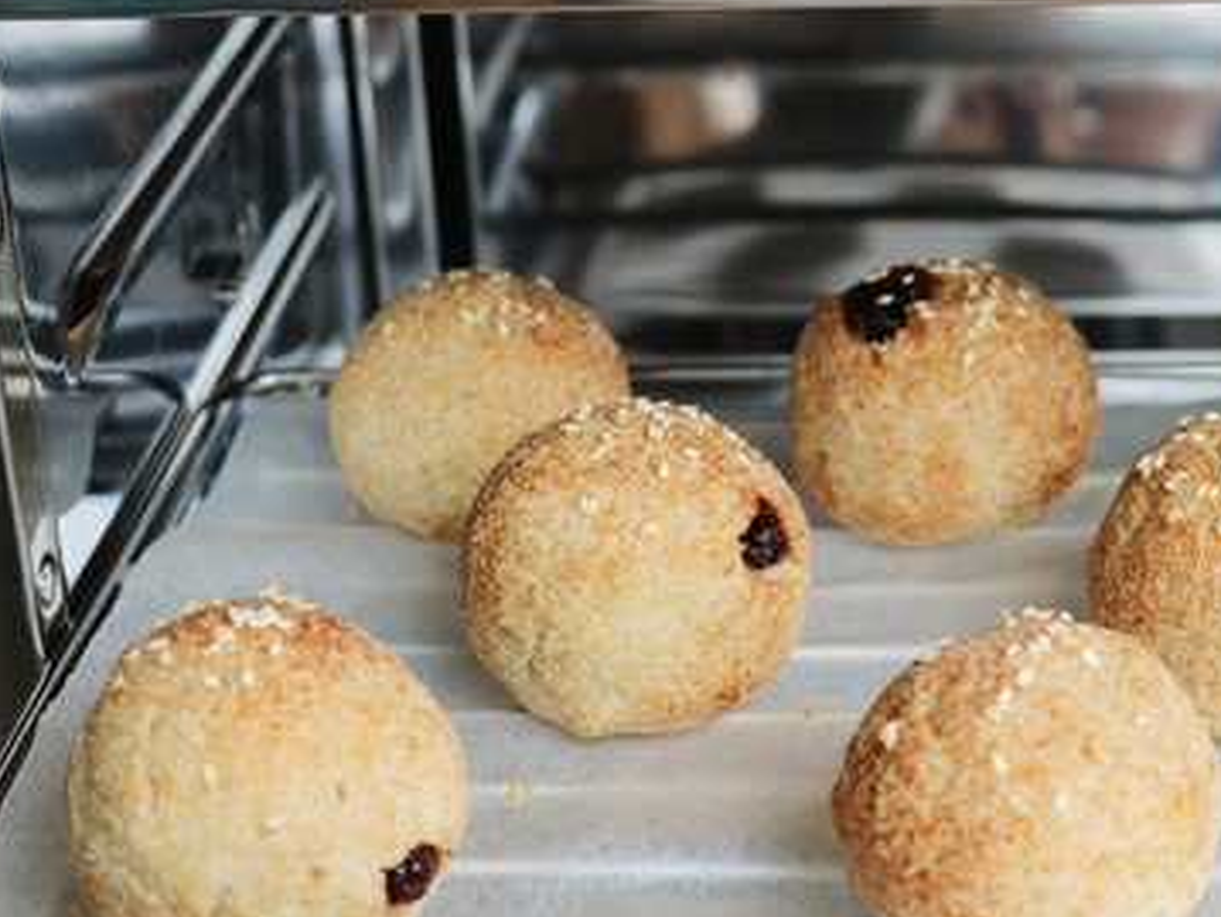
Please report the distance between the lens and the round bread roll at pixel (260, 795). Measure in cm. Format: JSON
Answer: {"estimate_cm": 49.8}
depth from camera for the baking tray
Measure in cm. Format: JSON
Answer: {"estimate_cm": 52.8}
